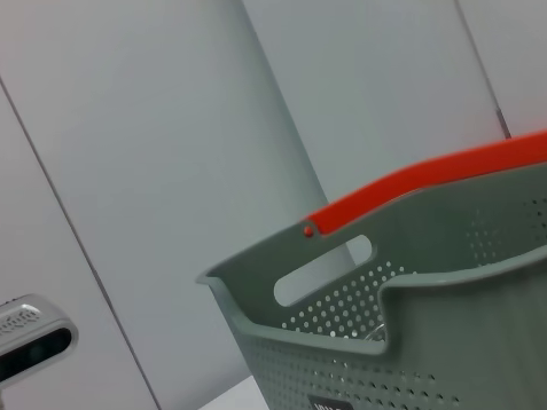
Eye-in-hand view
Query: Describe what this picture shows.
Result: A tilted view of a grey-green perforated plastic basket with a red-orange handle in front of pale panels, with part of a white device with a dark front at the left edge.
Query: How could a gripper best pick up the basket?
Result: By its red-orange handle.
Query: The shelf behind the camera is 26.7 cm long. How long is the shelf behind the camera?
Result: 26.7 cm
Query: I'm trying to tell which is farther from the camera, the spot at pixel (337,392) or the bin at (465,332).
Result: the spot at pixel (337,392)
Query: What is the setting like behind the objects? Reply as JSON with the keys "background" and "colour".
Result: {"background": "smooth flat panels with thin seams", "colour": "white or pale grey"}
